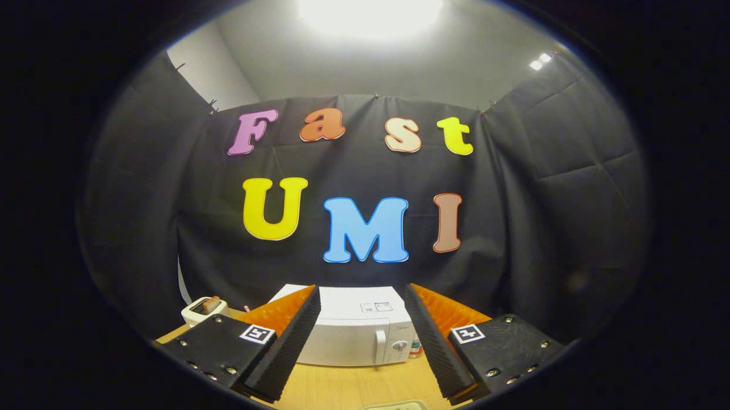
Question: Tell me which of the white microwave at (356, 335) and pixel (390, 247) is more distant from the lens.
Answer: Pixel (390, 247) is further away.

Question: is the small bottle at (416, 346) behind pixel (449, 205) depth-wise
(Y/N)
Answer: N

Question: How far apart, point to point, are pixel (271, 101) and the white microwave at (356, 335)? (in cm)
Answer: Estimated: 128.4 cm.

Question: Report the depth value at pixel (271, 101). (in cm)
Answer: It's about 86.6 cm away.

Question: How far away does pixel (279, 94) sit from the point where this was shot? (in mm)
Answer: Pixel (279, 94) sits about 1725 mm away.

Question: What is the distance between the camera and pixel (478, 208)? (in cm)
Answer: Around 78.0 cm.

